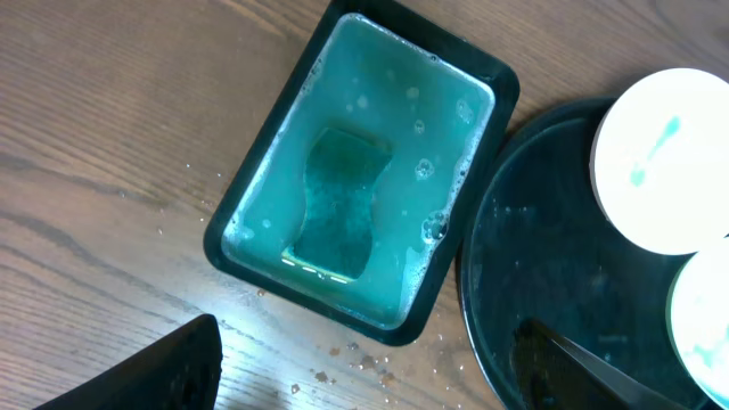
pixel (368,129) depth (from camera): 345 mm.
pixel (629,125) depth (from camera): 374 mm.
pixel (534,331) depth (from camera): 86 mm.
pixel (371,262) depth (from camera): 332 mm.
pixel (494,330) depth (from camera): 349 mm.
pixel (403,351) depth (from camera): 336 mm.
